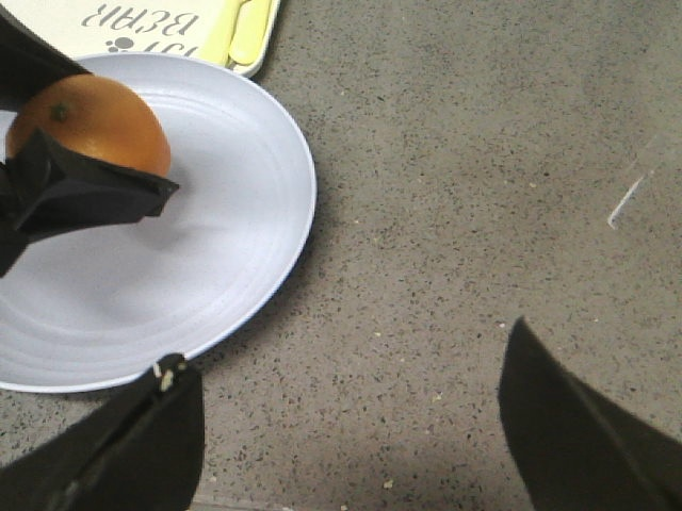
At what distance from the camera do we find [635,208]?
13.18 inches

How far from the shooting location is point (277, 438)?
9.77 inches

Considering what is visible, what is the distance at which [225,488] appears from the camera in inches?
9.28

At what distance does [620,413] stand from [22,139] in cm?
25.6

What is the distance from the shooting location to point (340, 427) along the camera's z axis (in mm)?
252

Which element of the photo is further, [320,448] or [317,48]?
[317,48]

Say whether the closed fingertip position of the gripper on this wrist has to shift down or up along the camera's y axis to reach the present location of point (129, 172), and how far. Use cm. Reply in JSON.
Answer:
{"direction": "up", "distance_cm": 6.2}

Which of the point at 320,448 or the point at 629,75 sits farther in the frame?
the point at 629,75

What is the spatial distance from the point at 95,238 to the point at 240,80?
130mm

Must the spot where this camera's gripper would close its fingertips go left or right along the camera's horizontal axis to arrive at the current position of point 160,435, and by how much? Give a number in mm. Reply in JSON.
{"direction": "left", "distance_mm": 34}

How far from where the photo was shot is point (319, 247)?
308 millimetres

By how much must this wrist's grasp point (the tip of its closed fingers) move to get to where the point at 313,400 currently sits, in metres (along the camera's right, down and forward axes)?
(-0.015, 0.046, 0.142)

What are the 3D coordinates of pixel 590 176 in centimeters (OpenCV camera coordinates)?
(16.6, -4.4, 34.7)

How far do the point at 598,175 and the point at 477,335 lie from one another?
0.494 feet

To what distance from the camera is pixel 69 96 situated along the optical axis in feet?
0.800

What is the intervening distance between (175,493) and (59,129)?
7.67 inches

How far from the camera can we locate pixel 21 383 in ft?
0.747

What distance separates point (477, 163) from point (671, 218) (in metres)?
0.123

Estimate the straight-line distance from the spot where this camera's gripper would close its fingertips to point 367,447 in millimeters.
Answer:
146

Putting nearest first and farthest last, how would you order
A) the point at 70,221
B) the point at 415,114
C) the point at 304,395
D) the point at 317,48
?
1. the point at 70,221
2. the point at 304,395
3. the point at 415,114
4. the point at 317,48

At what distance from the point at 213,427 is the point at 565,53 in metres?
0.373

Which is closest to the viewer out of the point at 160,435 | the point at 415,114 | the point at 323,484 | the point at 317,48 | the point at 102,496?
the point at 102,496

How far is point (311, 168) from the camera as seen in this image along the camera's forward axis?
298mm

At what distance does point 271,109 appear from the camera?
0.325 metres

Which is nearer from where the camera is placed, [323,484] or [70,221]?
[70,221]

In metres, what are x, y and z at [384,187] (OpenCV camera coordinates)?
(0.030, -0.035, 0.334)

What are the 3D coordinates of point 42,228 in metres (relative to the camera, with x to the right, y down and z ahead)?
(-0.114, -0.006, 0.205)
